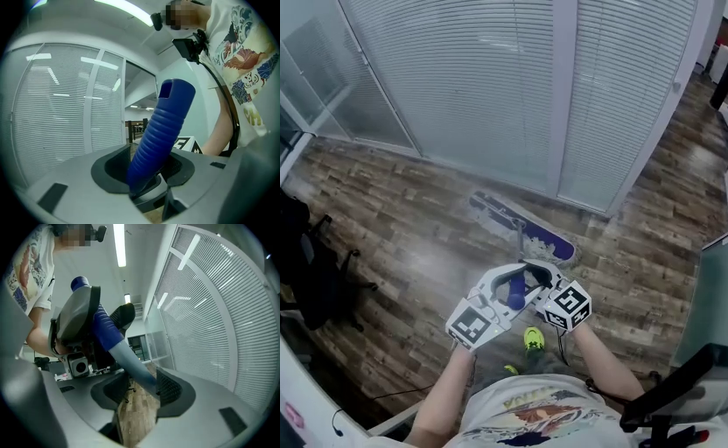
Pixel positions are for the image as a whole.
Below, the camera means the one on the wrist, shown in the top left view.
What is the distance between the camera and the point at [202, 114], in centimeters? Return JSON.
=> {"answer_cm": 80.6}
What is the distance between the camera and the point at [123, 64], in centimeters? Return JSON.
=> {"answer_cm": 107.1}
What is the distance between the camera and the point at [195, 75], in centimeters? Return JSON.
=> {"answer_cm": 87.3}
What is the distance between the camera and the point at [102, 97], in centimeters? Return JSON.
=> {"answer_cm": 78.9}
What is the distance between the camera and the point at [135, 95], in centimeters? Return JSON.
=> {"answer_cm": 340.2}
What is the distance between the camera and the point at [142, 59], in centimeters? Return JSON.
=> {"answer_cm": 145.8}
